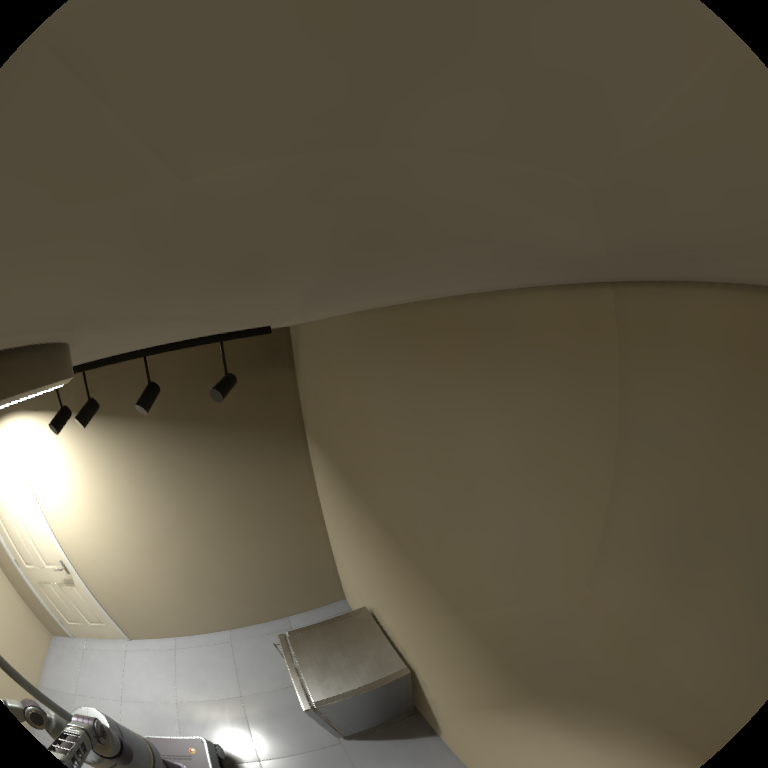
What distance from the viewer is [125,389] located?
1.377 metres

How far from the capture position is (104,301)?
3.54 inches

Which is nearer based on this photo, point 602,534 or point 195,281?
point 195,281

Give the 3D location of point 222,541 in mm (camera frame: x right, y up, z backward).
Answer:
(-1193, -1163, -1779)

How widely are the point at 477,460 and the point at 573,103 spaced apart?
0.484 metres

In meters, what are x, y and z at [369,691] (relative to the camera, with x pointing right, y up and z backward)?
(-0.071, -1.495, -0.905)

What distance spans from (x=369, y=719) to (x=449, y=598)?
156.8 cm

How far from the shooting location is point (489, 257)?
140 millimetres

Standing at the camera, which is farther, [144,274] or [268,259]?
[268,259]

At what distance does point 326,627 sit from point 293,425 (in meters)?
1.320

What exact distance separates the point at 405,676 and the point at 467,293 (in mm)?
1704

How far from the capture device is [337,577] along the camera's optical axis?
227.2 cm

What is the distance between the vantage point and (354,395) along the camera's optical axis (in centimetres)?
93.3

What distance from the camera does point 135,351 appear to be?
31.63 inches

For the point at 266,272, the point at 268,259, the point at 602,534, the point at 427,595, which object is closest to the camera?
the point at 268,259

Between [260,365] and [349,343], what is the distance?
1113 mm

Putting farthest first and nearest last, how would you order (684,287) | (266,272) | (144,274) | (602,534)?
(602,534)
(684,287)
(266,272)
(144,274)

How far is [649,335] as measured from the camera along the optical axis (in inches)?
7.74

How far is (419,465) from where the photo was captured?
2.092 ft

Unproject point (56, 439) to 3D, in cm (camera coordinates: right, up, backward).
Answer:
(-221.8, -37.6, -112.2)

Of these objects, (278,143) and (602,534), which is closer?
(278,143)

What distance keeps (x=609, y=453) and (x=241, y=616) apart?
2.997m

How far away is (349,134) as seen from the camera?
0.033m
